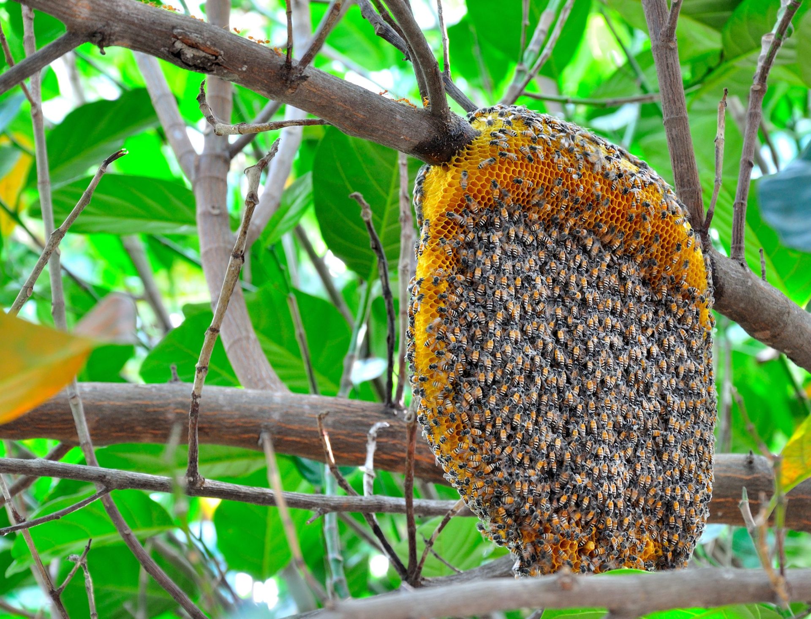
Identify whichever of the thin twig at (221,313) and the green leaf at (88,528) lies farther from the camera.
the green leaf
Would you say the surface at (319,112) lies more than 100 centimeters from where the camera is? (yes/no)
no
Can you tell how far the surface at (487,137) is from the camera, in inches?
roughly 21.2 inches
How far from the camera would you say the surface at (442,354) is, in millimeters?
roughly 510 millimeters
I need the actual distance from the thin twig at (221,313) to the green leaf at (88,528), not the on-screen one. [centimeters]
roughly 36.9 centimeters
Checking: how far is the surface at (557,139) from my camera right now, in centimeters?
roughly 55.2 centimeters
